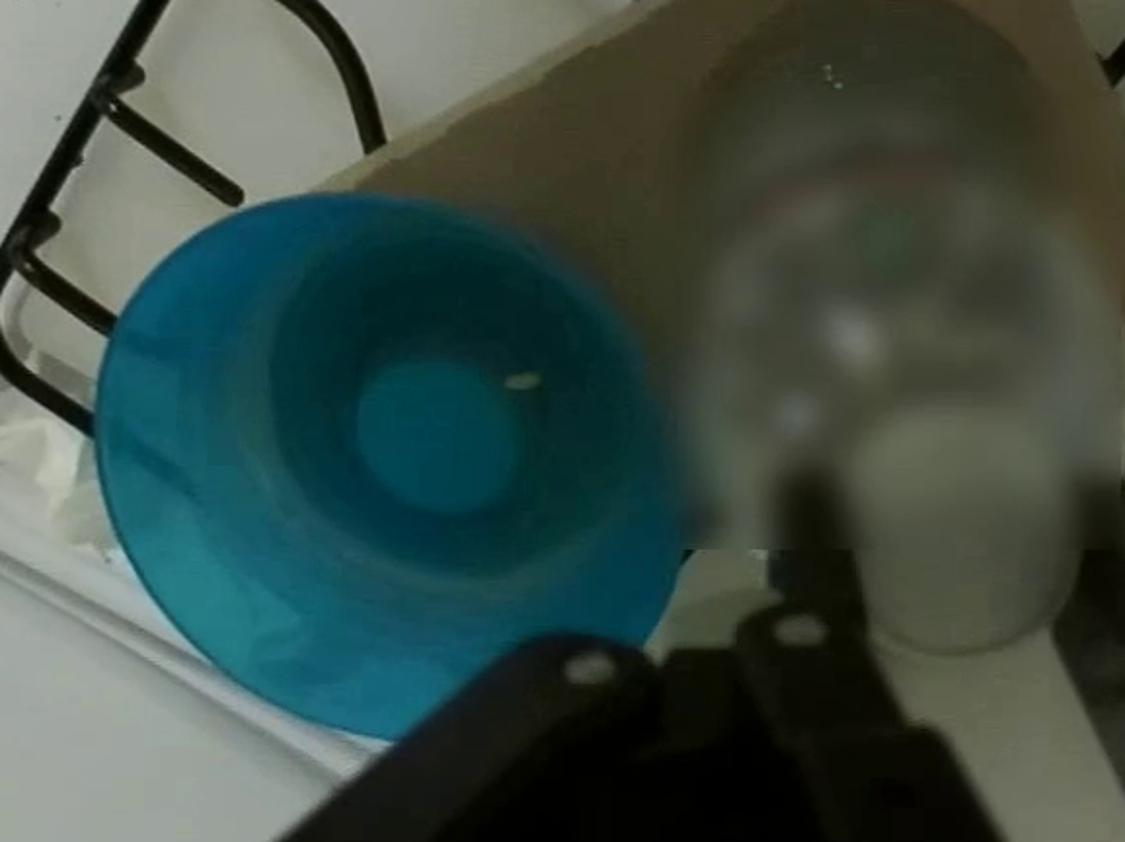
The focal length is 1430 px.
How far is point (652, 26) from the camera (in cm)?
28.3
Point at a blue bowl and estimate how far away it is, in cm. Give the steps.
Location: (385, 451)
Edges: (125, 550), (636, 348)
Apparent size = √((636 - 125)² + (550 - 348)²) = 549 px
True size ≈ 11.6 cm
Depth = focal length · true size / apparent size = 1430 · 11.6 / 549 = 30.2 cm
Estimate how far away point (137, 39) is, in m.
0.417
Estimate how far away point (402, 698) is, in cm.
32.1
